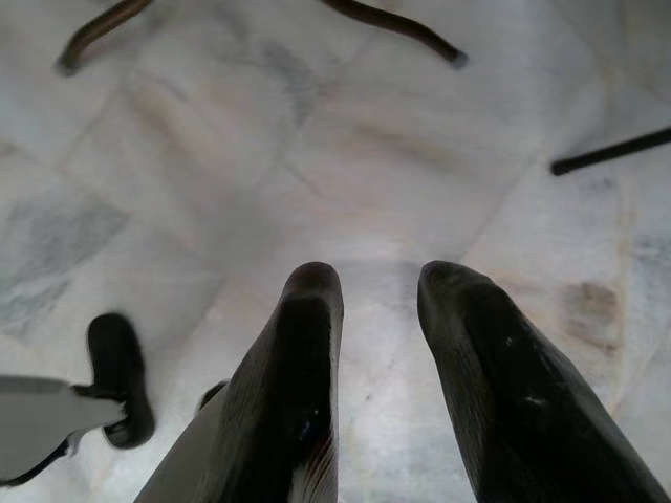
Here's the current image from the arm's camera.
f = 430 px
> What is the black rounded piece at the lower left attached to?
The end of a grey arm-like part.
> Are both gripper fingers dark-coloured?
Yes, both are dark.
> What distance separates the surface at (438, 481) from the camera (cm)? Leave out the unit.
64.2
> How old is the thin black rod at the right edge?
I can't tell its age from the photo.
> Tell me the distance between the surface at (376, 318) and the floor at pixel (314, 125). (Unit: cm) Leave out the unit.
32.0
